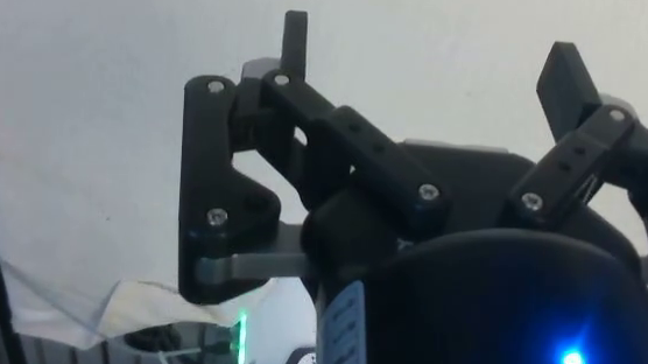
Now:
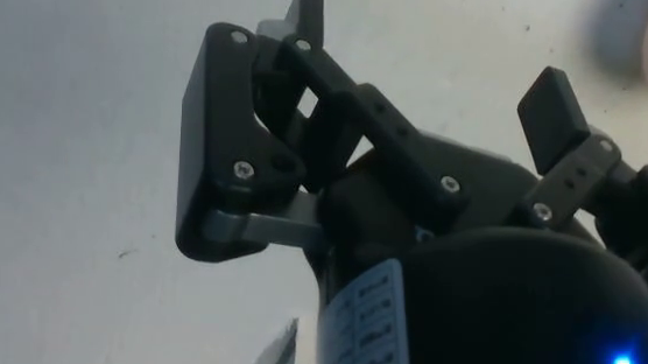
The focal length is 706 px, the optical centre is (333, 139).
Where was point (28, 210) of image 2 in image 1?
[145, 60]
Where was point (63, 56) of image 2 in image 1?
out of view
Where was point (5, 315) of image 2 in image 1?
[149, 155]
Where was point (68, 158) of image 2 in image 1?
[162, 9]
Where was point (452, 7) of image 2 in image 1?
out of view
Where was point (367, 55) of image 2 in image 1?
out of view
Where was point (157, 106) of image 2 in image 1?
out of view
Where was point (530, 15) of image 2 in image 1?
out of view
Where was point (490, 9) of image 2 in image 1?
out of view
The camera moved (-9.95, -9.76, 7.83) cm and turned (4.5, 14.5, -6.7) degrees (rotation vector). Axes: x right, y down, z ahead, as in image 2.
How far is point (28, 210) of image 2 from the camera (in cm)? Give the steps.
Same point in image 1: (145, 60)
Lens distortion: small
With the camera's turn undone = (145, 60) rotated by (-4.5, -14.5, 6.7) degrees = (-54, 76)
Disparity in y = 76 - 210 = -134 px
Pixels from centre = 76 - 139 = -63 px
Depth = (focal length * move down - pixels from centre * move ahead) / disparity = (706 * (-9.76) - (-63) * 7.83) / (-134) = (-6890.56 - (-493.29)) / (-134) = -6397.27 / (-134) = 47.7 cm
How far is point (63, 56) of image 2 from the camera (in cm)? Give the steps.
Same point in image 1: out of view, so can't triangulate
Depth by eye ≈ 40.8 cm
